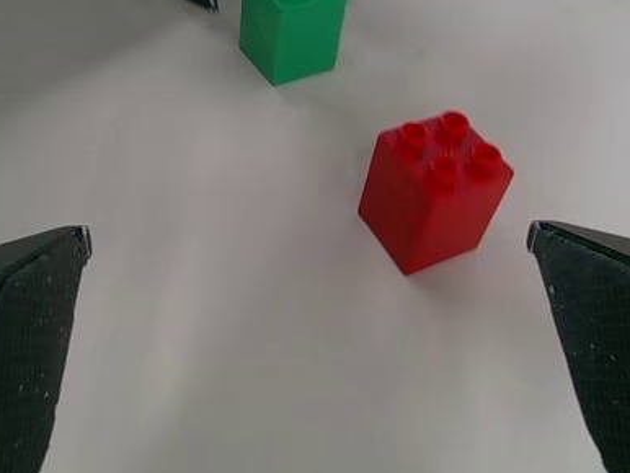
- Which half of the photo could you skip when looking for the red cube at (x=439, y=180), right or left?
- Left.
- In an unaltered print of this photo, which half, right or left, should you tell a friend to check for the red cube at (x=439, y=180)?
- Right.
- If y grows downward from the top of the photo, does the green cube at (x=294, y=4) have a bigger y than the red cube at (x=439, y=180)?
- No.
